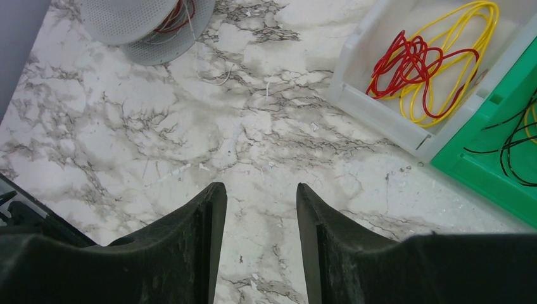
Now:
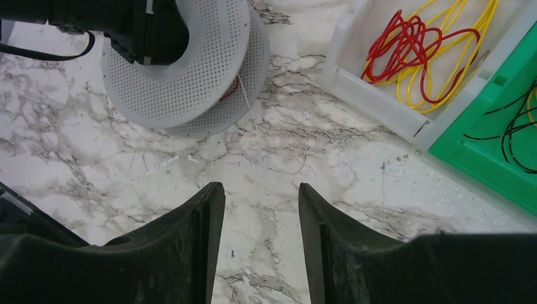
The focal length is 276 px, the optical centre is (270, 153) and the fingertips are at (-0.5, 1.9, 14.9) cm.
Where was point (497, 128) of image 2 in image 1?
[496, 143]
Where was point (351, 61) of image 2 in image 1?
[356, 76]
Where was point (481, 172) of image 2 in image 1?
[480, 184]
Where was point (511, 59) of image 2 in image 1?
[507, 79]
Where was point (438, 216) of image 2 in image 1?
[440, 225]
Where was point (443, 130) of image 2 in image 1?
[444, 143]
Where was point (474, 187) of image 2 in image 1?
[474, 198]
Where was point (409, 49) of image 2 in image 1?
[411, 67]
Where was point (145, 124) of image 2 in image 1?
[158, 132]
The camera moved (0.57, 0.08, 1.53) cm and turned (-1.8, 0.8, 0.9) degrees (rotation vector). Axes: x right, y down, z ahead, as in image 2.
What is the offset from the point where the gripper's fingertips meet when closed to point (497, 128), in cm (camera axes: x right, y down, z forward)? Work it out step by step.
Match in image 1: (496, 143)
Lens distortion: small
Corrected for the turn = (496, 143) rotated by (1.8, -0.8, -0.9) degrees = (490, 131)
Disparity in x = 490 - 497 = -7 px, too small to triangulate
Depth ≈ 24.8 cm
Right of the camera ≈ 20.8 cm
Down from the camera ≈ -2.3 cm
From the fingertips = (right, down, depth) - fingertips = (20.8, -2.3, 24.8) - (-0.5, 1.9, 14.9) = (21.3, -4.2, 9.9) cm
Between the fingers? no
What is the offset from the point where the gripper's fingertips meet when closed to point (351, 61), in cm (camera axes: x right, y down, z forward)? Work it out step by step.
Match in image 1: (356, 76)
Lens distortion: small
Corrected for the turn = (356, 76) rotated by (1.8, -0.8, -0.9) degrees = (351, 66)
Disparity in y = 66 - 61 = 5 px, too small to triangulate
Depth ≈ 28.7 cm
Right of the camera ≈ 8.5 cm
Down from the camera ≈ -9.7 cm
From the fingertips = (right, down, depth) - fingertips = (8.5, -9.7, 28.7) - (-0.5, 1.9, 14.9) = (9.0, -11.6, 13.8) cm
Between the fingers? no
